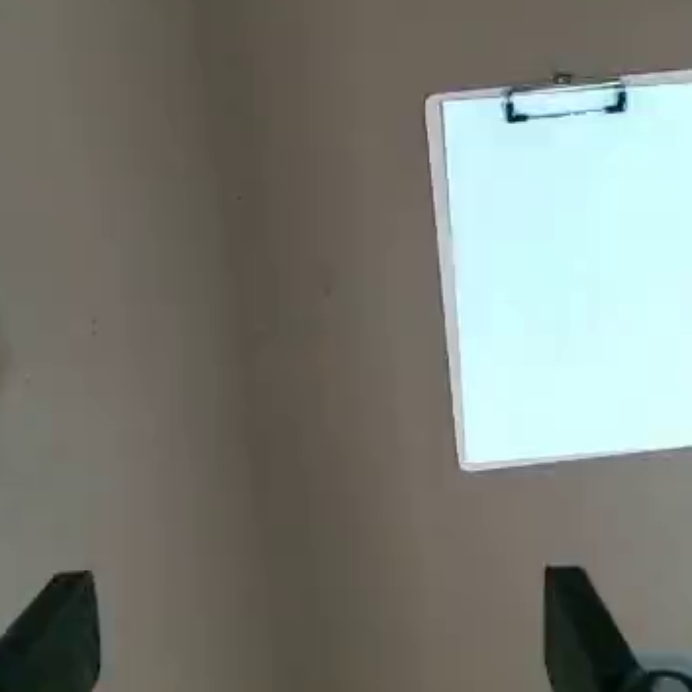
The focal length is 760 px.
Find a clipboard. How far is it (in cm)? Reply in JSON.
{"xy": [569, 181], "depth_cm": 60.3}
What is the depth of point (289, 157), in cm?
60.1
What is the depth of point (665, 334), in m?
0.619
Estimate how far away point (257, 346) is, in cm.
61.7
